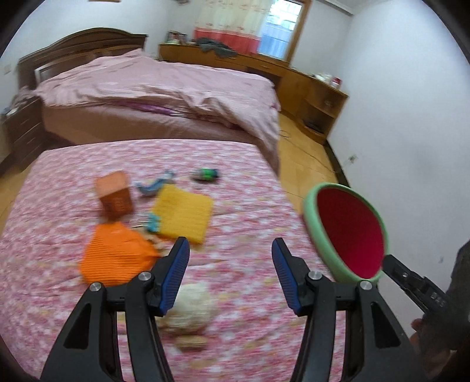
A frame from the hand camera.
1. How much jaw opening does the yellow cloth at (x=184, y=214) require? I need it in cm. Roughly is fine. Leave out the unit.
8
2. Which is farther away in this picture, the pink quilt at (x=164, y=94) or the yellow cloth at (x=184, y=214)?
pink quilt
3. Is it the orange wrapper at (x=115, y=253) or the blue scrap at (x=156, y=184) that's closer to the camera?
orange wrapper
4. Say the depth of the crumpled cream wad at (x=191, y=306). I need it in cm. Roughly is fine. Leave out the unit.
14
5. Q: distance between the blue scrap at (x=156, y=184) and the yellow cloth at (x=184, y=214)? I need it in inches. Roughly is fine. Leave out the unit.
3
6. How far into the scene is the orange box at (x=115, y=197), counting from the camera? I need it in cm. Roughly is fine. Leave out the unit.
19
